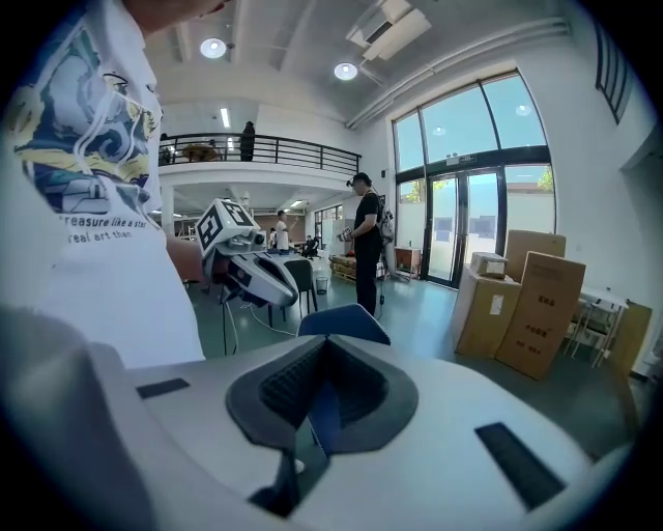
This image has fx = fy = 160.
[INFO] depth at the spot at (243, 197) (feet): 12
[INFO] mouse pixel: not found
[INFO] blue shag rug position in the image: no blue shag rug visible
